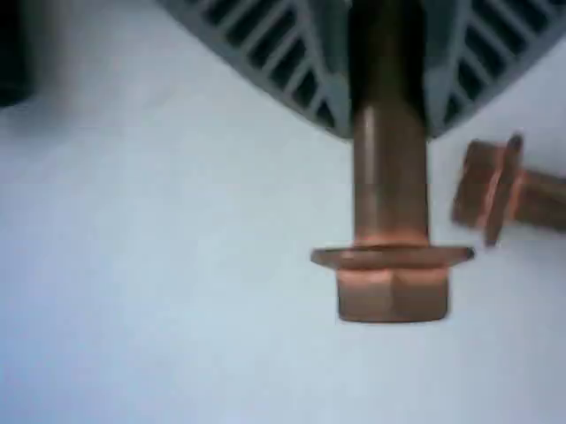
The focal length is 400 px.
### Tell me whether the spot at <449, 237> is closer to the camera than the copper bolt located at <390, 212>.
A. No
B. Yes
A. No

